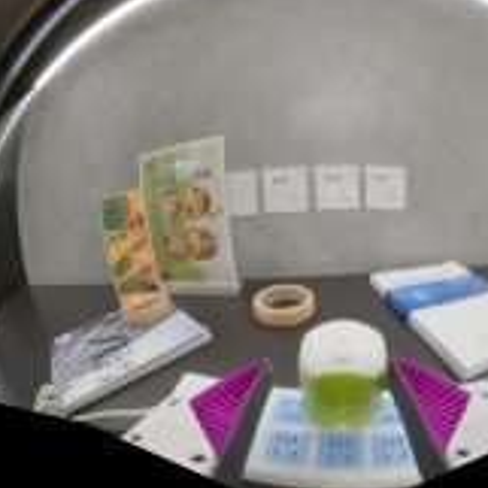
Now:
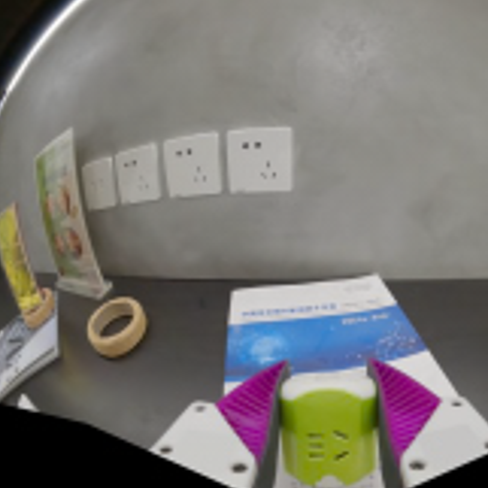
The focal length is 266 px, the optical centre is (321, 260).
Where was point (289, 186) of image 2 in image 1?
[403, 205]
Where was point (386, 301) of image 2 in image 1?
[464, 273]
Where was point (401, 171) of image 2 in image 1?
[461, 195]
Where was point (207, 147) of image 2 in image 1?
[350, 176]
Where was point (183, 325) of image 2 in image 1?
[343, 299]
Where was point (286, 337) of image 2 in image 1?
[426, 290]
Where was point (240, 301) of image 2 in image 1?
[383, 278]
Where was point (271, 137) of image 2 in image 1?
[394, 173]
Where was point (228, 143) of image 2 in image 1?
[366, 175]
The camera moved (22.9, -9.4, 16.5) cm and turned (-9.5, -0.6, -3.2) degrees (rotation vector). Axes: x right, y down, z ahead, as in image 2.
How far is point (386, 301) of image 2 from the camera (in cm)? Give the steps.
Same point in image 1: (464, 273)
Lens distortion: too large to triangulate
Depth ≈ 33.9 cm
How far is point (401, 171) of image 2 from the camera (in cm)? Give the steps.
Same point in image 1: (461, 195)
Lens distortion: too large to triangulate
Depth ≈ 34.1 cm
